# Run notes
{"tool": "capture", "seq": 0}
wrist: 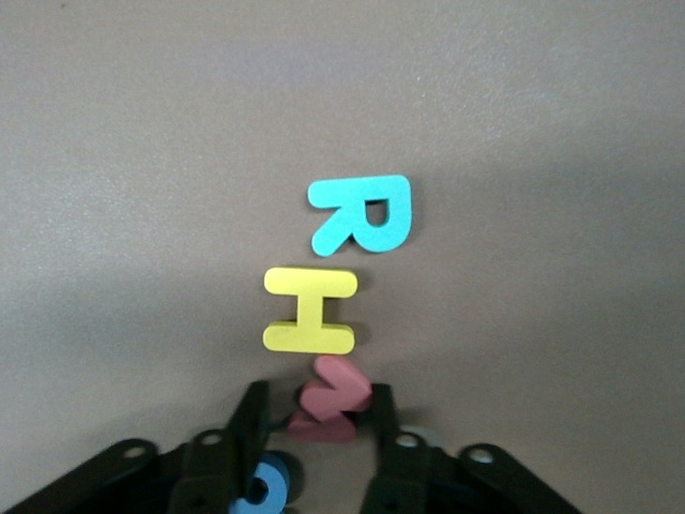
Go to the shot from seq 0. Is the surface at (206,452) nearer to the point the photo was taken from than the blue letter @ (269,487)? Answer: Yes.
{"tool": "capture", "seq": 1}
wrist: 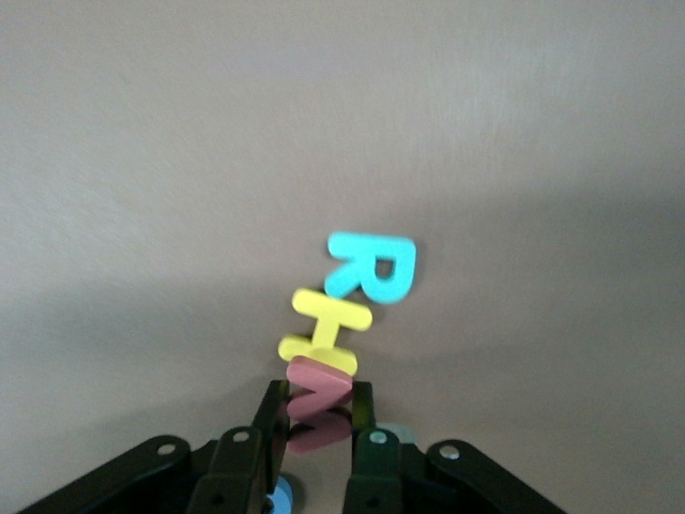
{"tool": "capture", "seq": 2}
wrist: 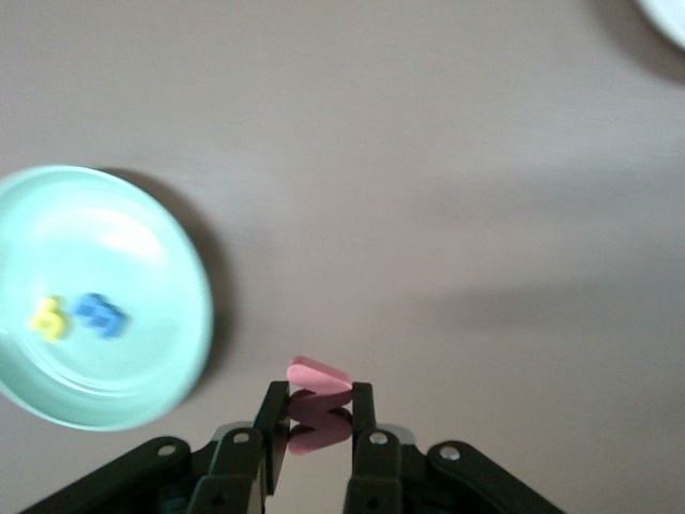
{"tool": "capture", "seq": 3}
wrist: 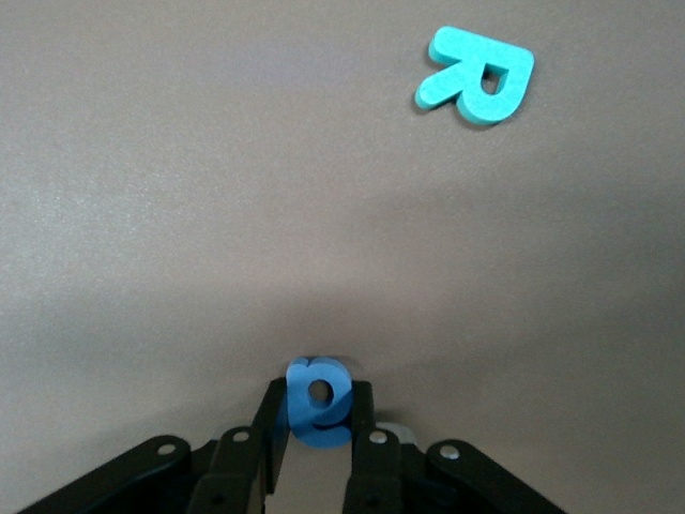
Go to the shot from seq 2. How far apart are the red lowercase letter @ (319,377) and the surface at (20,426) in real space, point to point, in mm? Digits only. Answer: 356
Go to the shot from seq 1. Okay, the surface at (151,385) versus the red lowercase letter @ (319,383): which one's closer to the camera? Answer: red lowercase letter @ (319,383)
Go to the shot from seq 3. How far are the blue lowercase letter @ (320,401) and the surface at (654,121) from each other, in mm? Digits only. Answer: 155
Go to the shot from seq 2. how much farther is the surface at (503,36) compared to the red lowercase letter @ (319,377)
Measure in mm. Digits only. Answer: 125
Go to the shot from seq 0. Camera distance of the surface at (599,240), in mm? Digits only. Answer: 146
